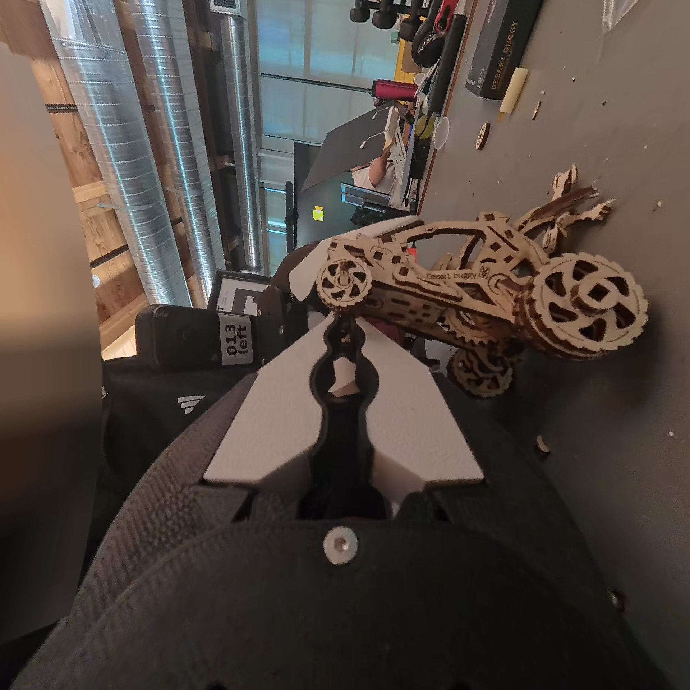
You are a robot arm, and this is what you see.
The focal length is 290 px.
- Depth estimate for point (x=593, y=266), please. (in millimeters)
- 93mm
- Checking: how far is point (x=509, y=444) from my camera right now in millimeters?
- 72mm
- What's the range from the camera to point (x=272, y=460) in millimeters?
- 67mm
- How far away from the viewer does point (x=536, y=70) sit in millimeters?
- 199mm
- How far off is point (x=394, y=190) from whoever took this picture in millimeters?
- 1970mm
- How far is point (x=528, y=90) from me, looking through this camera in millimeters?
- 205mm
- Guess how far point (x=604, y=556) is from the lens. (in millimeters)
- 89mm
